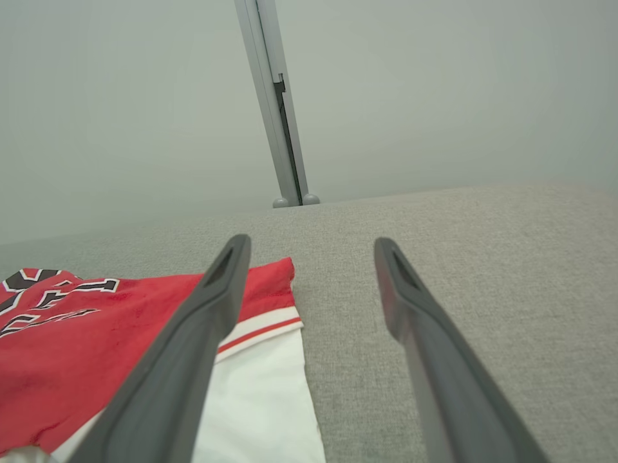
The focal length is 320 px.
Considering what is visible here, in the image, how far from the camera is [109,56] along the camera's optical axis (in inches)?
23.50

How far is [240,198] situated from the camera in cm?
73.2

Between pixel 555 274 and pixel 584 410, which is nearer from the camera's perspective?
pixel 584 410

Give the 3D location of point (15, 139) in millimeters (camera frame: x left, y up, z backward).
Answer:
(673, 211, -709)

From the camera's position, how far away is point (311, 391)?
0.19 m

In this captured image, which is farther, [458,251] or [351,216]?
[351,216]

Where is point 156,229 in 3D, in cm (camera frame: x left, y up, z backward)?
(20.9, 0.4, -43.6)

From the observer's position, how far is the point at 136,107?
0.64 meters

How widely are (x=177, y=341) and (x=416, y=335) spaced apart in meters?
0.05

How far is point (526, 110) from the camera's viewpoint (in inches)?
22.25

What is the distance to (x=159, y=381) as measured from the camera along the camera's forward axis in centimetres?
6.2

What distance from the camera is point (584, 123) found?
22.07 inches

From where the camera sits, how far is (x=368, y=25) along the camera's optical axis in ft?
1.74

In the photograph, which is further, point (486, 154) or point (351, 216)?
point (486, 154)

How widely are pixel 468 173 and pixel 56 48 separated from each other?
2.810 ft

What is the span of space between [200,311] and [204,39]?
634mm

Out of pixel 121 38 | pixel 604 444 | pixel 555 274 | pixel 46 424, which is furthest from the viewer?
pixel 121 38

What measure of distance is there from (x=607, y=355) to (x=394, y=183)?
531mm

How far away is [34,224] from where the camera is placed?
32.97 inches

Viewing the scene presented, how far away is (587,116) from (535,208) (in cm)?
40.6

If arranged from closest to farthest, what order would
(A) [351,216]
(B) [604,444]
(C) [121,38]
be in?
(B) [604,444]
(A) [351,216]
(C) [121,38]

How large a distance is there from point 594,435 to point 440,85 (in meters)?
0.57

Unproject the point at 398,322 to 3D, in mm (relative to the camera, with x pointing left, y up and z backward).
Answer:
(-23, -24, -82)
